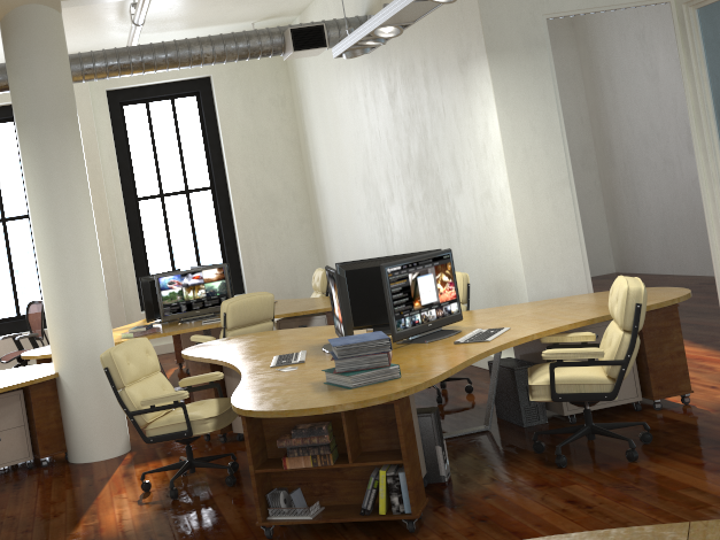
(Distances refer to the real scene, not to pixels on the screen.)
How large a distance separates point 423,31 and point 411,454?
5.50m

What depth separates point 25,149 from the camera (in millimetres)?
7930

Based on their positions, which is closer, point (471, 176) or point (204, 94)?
point (471, 176)

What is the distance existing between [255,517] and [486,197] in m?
4.17

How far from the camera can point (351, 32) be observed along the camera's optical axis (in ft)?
24.8

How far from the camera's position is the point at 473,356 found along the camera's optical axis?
5.94 meters

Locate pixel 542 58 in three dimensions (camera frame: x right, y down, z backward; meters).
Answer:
(1.52, -1.79, -8.75)

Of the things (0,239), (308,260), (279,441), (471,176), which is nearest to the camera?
(279,441)

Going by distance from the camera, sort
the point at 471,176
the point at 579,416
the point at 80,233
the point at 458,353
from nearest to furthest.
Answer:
the point at 458,353
the point at 579,416
the point at 80,233
the point at 471,176

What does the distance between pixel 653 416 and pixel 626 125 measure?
925 centimetres

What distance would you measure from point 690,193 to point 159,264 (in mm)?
11923

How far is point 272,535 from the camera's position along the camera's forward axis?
556cm

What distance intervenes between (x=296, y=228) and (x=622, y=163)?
16.4 feet

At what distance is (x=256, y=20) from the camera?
1383cm

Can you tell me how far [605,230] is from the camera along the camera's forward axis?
656 inches

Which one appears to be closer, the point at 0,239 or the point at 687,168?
the point at 687,168

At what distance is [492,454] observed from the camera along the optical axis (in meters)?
6.70

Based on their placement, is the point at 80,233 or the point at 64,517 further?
the point at 80,233

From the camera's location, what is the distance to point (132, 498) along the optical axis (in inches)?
266

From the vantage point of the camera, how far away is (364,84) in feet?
38.8

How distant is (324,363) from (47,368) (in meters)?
3.14

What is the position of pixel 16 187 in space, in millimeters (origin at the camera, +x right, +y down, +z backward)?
(-7203, -1708, -20651)

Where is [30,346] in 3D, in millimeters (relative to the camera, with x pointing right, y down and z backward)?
(-4704, 1107, -14183)
